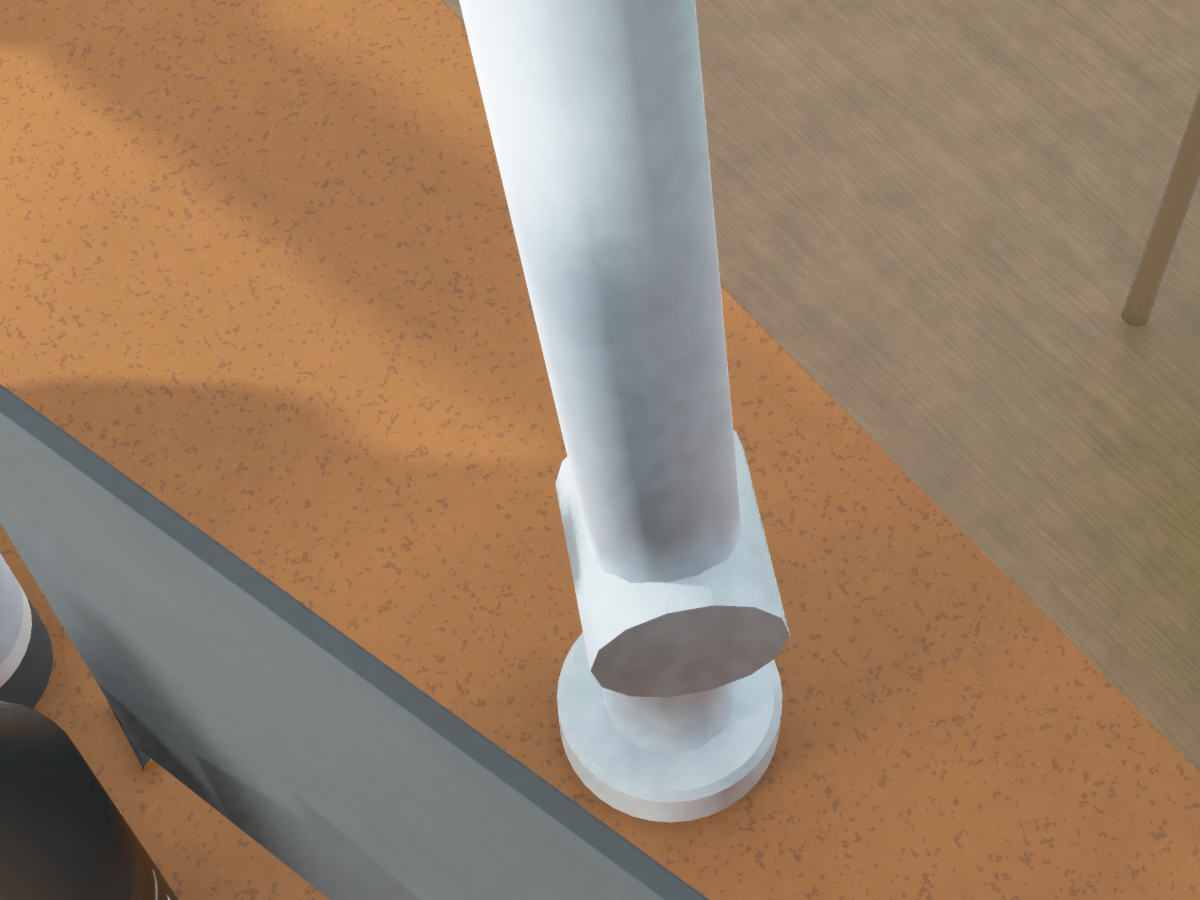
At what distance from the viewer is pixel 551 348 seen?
2.184ft

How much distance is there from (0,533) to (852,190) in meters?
1.251

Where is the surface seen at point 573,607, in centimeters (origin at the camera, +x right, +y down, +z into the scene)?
(-1.4, 8.3, 102.6)

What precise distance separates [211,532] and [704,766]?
0.996ft

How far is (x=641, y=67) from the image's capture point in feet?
1.741

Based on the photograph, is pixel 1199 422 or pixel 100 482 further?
pixel 1199 422

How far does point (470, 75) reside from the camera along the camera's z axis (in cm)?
121.9

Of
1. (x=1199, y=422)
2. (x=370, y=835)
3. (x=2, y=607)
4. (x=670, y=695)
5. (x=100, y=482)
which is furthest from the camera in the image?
(x=1199, y=422)

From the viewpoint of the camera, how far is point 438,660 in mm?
1013

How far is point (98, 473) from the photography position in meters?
0.553

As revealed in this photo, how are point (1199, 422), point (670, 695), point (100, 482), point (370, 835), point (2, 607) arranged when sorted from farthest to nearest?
point (1199, 422), point (2, 607), point (670, 695), point (370, 835), point (100, 482)

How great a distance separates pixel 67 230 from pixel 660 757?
49.6 centimetres

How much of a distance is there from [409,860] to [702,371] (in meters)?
0.192

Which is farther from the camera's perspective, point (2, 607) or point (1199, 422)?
point (1199, 422)

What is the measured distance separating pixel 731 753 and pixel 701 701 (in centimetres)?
5.7

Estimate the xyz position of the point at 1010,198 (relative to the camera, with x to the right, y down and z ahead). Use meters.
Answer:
(0.440, -0.269, 2.099)

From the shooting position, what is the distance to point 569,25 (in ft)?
1.668

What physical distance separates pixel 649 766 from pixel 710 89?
1.369 m

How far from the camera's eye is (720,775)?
3.080ft

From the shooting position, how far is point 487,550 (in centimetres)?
104.5

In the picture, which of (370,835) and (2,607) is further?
(2,607)

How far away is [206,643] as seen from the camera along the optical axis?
60.6cm

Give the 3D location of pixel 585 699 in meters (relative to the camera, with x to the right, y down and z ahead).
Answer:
(-0.007, 0.122, 0.961)
